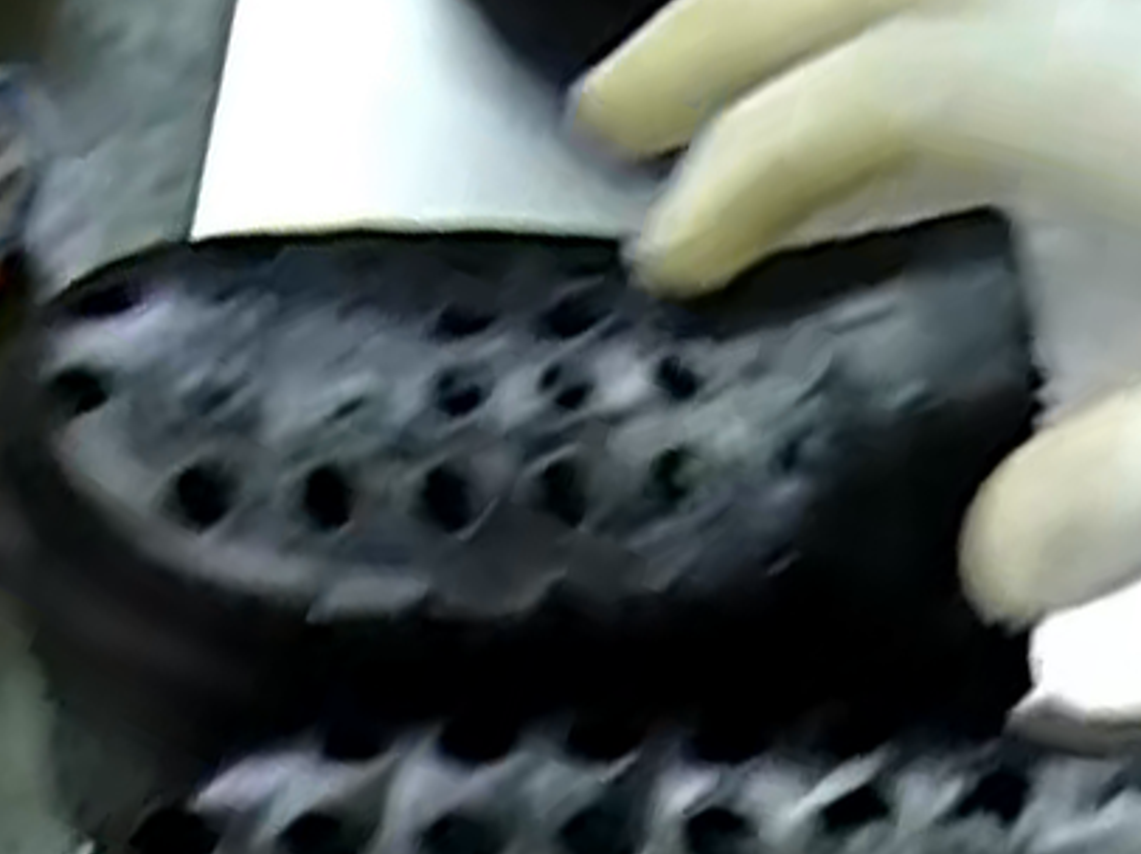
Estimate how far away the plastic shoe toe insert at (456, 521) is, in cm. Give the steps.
Opposite edges: (0, 541), (1038, 413)
True size ≈ 14.3 cm
Size in pixels = √((1038 − 0)² + (541 − 413)²) = 1046 px
Focal length ≈ 2020 px
Depth = focal length × true size ÷ size in pixels = 2020 × 14.3 ÷ 1046 = 27.6 cm
